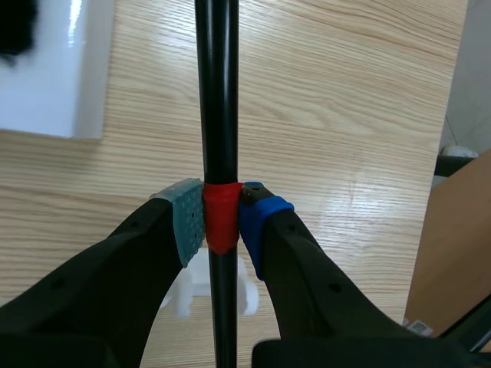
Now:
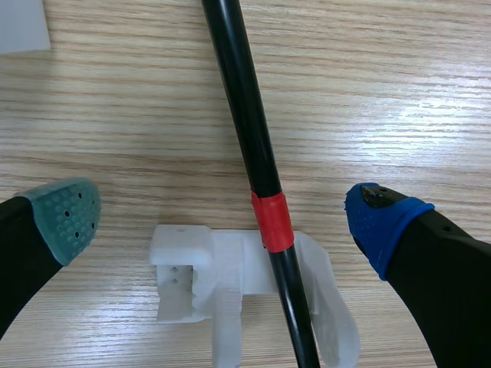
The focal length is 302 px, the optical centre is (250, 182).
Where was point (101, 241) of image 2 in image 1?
hidden
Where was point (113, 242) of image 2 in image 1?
hidden
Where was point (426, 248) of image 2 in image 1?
on the gripper
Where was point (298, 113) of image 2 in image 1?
hidden
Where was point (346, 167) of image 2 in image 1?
hidden
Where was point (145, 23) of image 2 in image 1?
[149, 130]
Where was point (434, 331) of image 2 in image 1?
on the gripper
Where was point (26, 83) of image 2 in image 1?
[82, 154]
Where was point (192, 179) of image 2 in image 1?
hidden
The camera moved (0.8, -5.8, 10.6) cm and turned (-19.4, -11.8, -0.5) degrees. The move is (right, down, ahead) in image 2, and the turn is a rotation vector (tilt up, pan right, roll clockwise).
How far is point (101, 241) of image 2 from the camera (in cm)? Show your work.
In image 1: hidden, so can't triangulate
Estimated depth ≈ 14.8 cm
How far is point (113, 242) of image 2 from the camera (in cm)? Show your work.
In image 1: hidden, so can't triangulate
Estimated depth ≈ 14.9 cm
